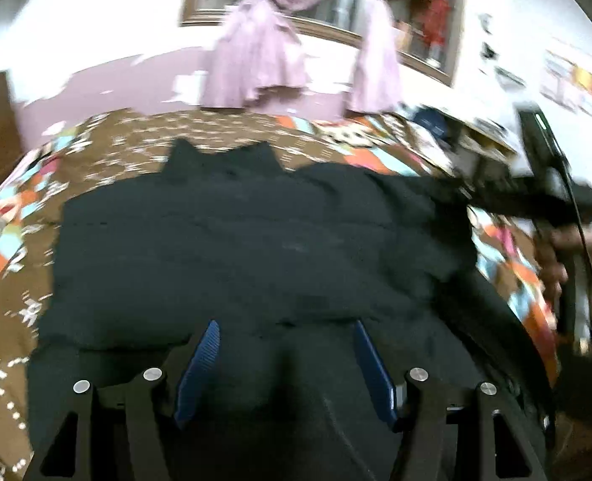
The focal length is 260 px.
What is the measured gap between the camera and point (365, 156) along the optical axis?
907mm

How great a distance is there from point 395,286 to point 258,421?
0.19 metres

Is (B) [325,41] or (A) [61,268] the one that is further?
(B) [325,41]

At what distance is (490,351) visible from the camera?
0.19 meters

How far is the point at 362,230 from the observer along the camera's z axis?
324mm

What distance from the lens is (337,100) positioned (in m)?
1.24

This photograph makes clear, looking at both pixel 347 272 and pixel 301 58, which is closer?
pixel 347 272

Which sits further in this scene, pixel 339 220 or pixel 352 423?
pixel 339 220

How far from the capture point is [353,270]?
0.27 meters

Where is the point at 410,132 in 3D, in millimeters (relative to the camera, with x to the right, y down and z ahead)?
(581, -554, 1142)

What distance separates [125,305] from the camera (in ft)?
0.55

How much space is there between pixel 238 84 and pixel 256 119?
27.4 cm

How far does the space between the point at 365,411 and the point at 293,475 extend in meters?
0.07

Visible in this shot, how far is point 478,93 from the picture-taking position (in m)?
1.50

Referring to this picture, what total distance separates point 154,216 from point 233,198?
0.12 metres

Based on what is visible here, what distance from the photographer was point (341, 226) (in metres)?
0.33

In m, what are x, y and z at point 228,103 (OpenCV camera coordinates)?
(-0.290, -0.610, 1.007)
